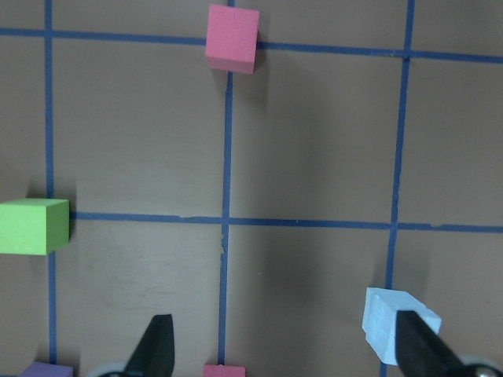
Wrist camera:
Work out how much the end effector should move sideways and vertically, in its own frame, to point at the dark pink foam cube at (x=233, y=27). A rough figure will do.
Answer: 4 centimetres to the left, then 22 centimetres up
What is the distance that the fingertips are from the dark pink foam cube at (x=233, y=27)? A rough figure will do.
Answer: About 37 centimetres
